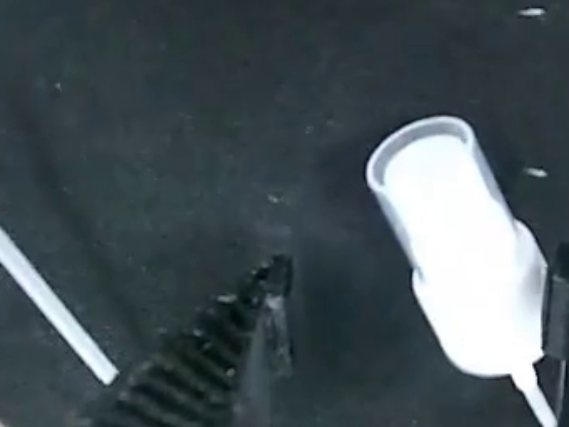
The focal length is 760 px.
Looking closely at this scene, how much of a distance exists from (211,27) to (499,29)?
1.90 inches

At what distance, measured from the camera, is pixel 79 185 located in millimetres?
148

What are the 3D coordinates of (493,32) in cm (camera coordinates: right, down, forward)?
(3.4, -3.0, 12.1)

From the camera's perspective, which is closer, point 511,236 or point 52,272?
point 511,236

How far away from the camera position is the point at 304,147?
0.448ft

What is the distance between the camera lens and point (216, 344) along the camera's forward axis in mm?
110

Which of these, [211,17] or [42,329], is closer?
[211,17]

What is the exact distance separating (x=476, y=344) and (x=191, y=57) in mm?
69

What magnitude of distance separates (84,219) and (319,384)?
0.196 feet

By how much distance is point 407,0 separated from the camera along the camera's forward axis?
12.0 centimetres

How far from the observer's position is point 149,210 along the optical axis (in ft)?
0.49

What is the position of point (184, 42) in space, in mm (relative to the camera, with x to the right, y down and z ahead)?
(-17, -29, 130)

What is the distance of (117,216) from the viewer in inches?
5.91

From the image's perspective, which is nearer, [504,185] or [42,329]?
[504,185]

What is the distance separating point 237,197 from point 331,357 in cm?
4.2

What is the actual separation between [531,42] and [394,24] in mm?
23

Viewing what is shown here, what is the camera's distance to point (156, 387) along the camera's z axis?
0.337ft

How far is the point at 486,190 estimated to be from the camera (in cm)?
12.0

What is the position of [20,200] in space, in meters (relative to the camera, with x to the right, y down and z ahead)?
(-0.050, -0.003, 0.151)

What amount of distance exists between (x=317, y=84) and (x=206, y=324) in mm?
45

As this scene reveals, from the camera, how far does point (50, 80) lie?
0.451 feet
